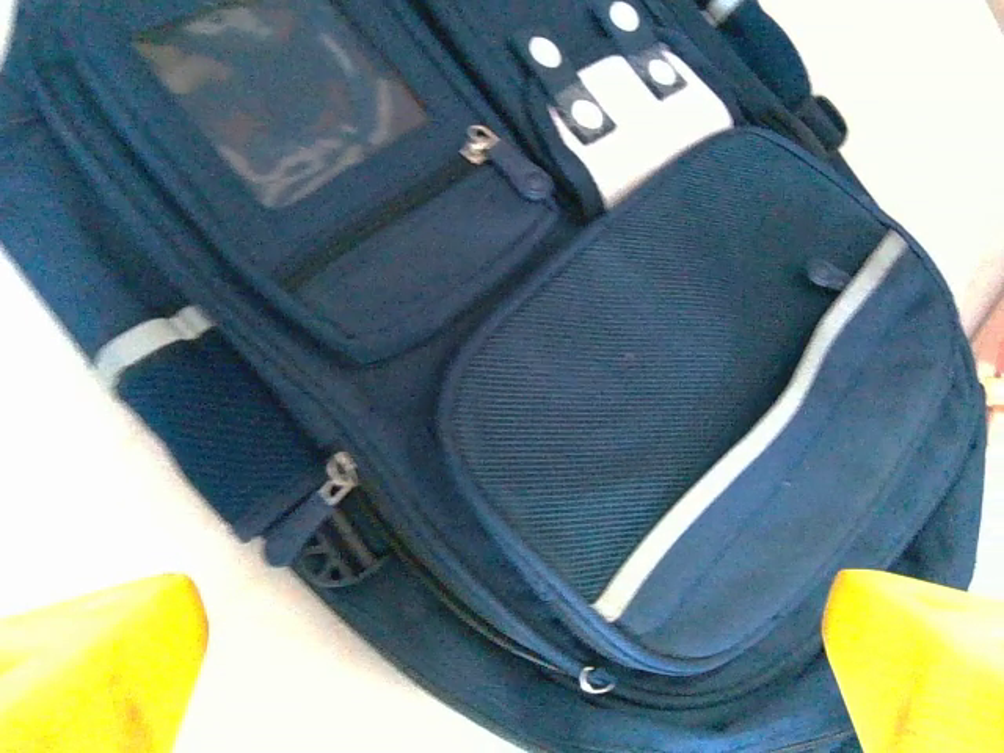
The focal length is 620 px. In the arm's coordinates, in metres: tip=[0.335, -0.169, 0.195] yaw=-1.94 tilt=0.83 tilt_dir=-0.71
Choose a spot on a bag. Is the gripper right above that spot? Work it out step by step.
Bag: pixel (518, 309)
Going straight down, the gripper lands at: (375, 593)
Offset right in the image ≈ 0.044 m
Offset up in the image ≈ 0.103 m
Image right, in the arm's axes = (cos(yaw), sin(yaw)) = (cos(-1.94), sin(-1.94)) = (-0.361, -0.933)
Image up, in the arm's axes = (-sin(yaw), cos(yaw)) = (0.933, -0.361)
Move = offset right * image right + offset up * image up = 0.044 * (-0.361, -0.933) + 0.103 * (0.933, -0.361) = (0.080, -0.078) m
New position = tip + move = (0.335, -0.169) + (0.080, -0.078) = (0.415, -0.247) m
Length of the move = sqrt(0.080^2 + (-0.078)^2) = 0.112 m
Lined up (within 0.02 m)? 0.112 >= 0.02, so no
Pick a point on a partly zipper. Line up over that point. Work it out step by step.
Partly zipper: pixel (482, 148)
Going straight down, the gripper lands at: (375, 593)
Offset right in the image ≈ 0.028 m
Offset up in the image ≈ 0.172 m
Image right, in the arm's axes = (cos(yaw), sin(yaw)) = (cos(-1.94), sin(-1.94)) = (-0.361, -0.933)
Image up, in the arm's axes = (-sin(yaw), cos(yaw)) = (0.933, -0.361)
Move = offset right * image right + offset up * image up = 0.028 * (-0.361, -0.933) + 0.172 * (0.933, -0.361) = (0.150, -0.088) m
New position = tip + move = (0.335, -0.169) + (0.150, -0.088) = (0.485, -0.257) m
Length of the move = sqrt(0.150^2 + (-0.088)^2) = 0.174 m
Lined up before moving (within 0.02 m)? 0.174 >= 0.02, so no
